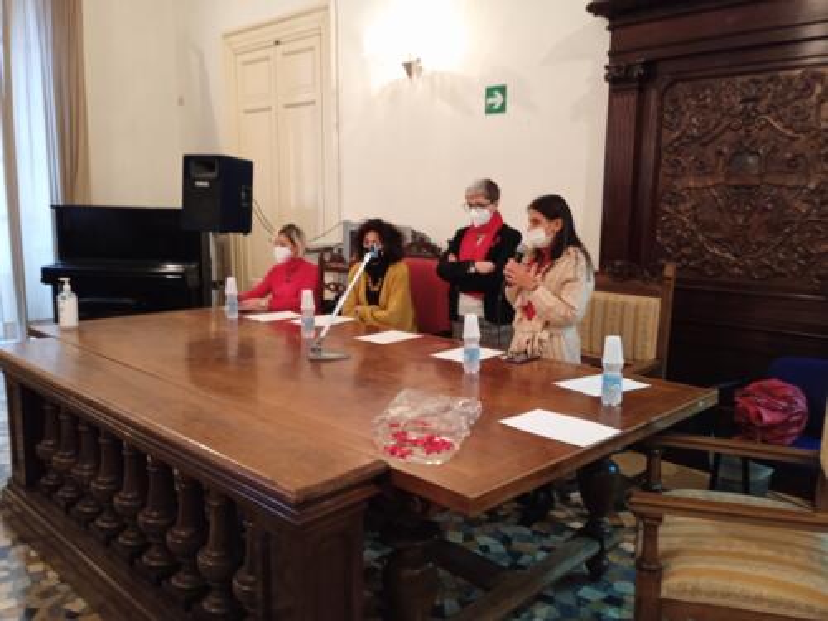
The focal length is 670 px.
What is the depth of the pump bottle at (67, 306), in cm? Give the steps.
Edges: (66, 277), (68, 328)
True size ≈ 26.8 cm
Size in pixels = sqrt((68 - 66)^2 + (328 - 277)^2) = 51 px
Distance from the camera = focal length * true size / size in pixels = 670 * 26.8 / 51 = 352.1 cm
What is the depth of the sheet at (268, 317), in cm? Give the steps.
Edges: (245, 318), (299, 314)
True size ≈ 32.9 cm
Size in pixels = sqrt((299 - 245)^2 + (318 - 314)^2) = 54 px
Distance from the camera = focal length * true size / size in pixels = 670 * 32.9 / 54 = 408.2 cm
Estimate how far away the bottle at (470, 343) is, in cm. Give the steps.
Edges: (471, 312), (471, 375)
True size ≈ 25.1 cm
Size in pixels = 375 - 312 = 63 px
Distance from the camera = focal length * true size / size in pixels = 670 * 25.1 / 63 = 266.9 cm
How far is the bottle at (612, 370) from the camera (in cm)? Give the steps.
Edges: (614, 334), (611, 407)
True size ≈ 24.3 cm
Size in pixels = sqrt((614 - 611)^2 + (407 - 334)^2) = 73 px
Distance from the camera = focal length * true size / size in pixels = 670 * 24.3 / 73 = 223.0 cm
